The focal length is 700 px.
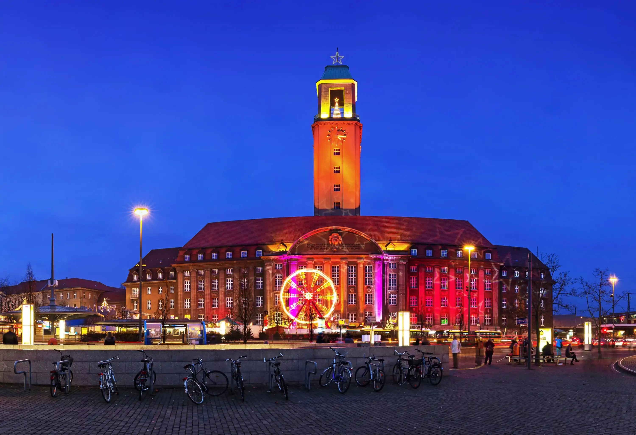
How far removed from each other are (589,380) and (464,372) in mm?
6086

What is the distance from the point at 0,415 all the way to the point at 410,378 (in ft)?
43.4

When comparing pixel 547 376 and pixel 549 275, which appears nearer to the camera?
pixel 547 376

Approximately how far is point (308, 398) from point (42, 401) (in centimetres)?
728

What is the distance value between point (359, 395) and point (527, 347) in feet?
73.0

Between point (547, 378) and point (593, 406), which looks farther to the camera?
point (547, 378)

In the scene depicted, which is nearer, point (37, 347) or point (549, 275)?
point (37, 347)

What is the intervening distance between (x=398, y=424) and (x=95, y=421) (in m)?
6.79

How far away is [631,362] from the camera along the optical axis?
135ft

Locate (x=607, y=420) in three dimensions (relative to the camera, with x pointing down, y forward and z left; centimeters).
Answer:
(474, 1636, -677)

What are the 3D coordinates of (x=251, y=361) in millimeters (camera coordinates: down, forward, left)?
(4543, 22078, 2096)

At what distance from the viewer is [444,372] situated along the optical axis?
28.5m

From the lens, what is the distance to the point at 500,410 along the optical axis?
58.6 feet

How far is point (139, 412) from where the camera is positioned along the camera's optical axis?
17172 millimetres

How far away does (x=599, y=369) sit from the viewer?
34.8m

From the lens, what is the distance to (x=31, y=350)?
21781 millimetres

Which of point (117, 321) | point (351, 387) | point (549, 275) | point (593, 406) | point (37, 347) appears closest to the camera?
point (593, 406)

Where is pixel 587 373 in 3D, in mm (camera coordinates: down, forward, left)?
(7104, 31938, -12288)

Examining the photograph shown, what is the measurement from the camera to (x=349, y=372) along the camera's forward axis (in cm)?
2172

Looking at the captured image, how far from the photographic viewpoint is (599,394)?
22250 millimetres

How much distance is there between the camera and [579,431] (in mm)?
14820

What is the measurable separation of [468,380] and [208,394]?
438 inches

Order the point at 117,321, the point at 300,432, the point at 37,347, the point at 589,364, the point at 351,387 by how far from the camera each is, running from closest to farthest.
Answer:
1. the point at 300,432
2. the point at 351,387
3. the point at 37,347
4. the point at 589,364
5. the point at 117,321
